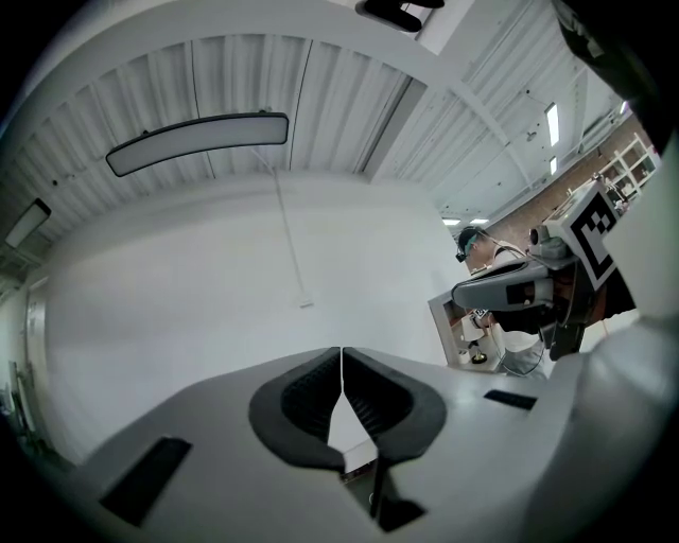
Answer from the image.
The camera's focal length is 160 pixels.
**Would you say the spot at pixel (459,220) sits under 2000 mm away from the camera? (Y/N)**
N

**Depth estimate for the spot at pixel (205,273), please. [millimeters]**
About 821 mm

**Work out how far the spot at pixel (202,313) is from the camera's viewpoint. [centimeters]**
About 74.5 cm

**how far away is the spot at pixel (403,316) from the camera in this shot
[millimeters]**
About 1151 mm

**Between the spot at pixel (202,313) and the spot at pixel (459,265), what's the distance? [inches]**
About 94.0 in

